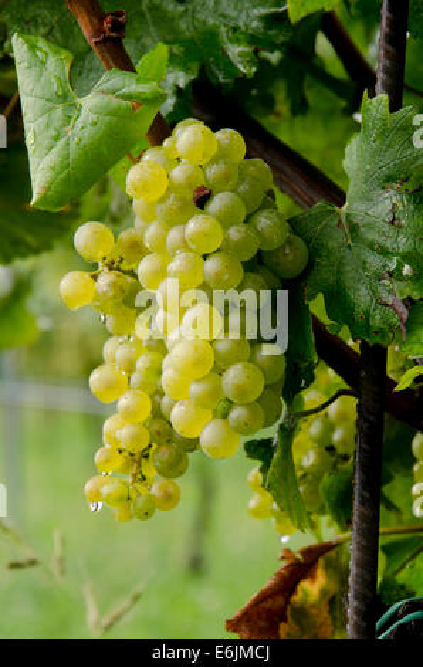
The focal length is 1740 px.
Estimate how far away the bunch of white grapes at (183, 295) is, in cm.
77.5
